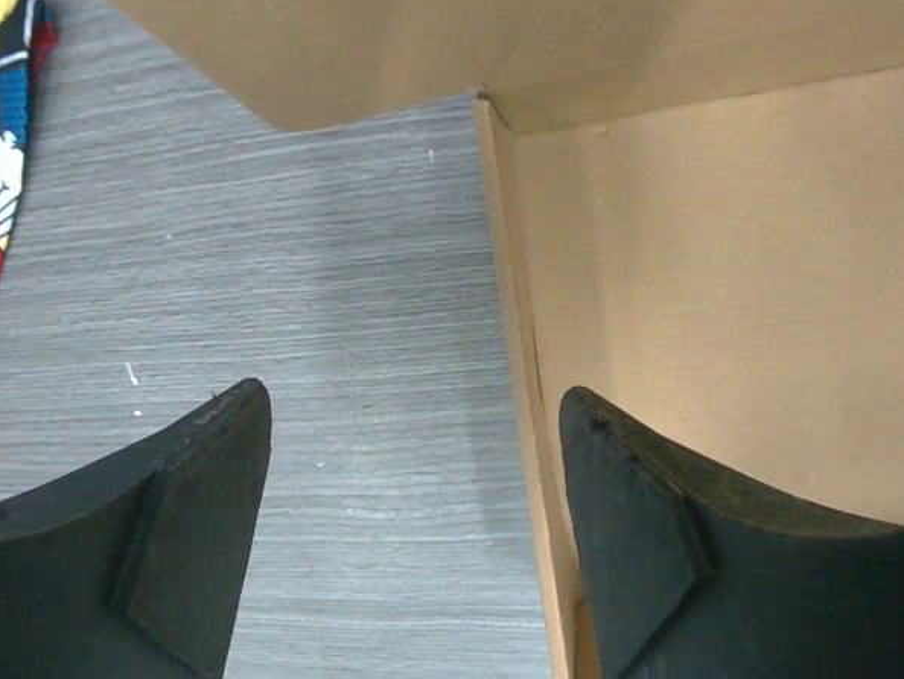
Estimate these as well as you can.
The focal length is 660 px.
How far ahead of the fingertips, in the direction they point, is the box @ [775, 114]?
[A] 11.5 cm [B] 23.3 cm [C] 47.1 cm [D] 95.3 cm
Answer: [A] 11.5 cm
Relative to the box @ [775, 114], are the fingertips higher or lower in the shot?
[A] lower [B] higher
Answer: [A] lower
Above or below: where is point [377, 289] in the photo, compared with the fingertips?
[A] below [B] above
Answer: [B] above
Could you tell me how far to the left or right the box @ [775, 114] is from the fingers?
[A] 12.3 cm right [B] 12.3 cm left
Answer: [A] 12.3 cm right
